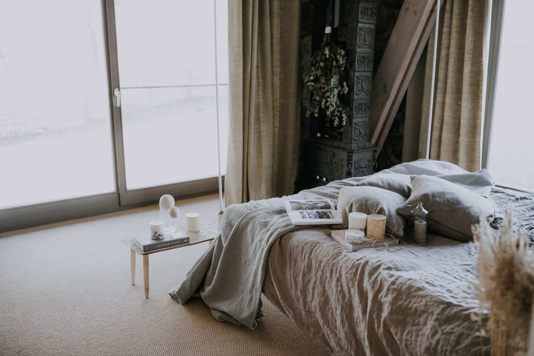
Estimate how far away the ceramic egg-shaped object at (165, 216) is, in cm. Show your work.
Edges: (166, 194), (166, 232)
Real span ≈ 20.6 cm
Span in pixels = 232 - 194 = 38 px
Focal length ≈ 480 px
Depth = focal length × real span / span in pixels = 480 × 20.6 / 38 = 260.2 cm
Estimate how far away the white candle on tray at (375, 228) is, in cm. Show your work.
Edges: (376, 213), (376, 240)
Real span ≈ 10.7 cm
Span in pixels = 240 - 213 = 27 px
Depth = focal length × real span / span in pixels = 480 × 10.7 / 27 = 190.2 cm
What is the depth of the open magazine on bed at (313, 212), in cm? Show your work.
Edges: (286, 213), (339, 211)
Real span ≈ 23.9 cm
Span in pixels = √((339 - 286)² + (213 - 211)²) = 53 px
Depth = focal length × real span / span in pixels = 480 × 23.9 / 53 = 216.5 cm
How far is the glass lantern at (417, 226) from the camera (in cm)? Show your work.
Edges: (418, 203), (422, 244)
Real span ≈ 17.2 cm
Span in pixels = √((422 - 418)² + (244 - 203)²) = 41 px
Depth = focal length × real span / span in pixels = 480 × 17.2 / 41 = 201.4 cm
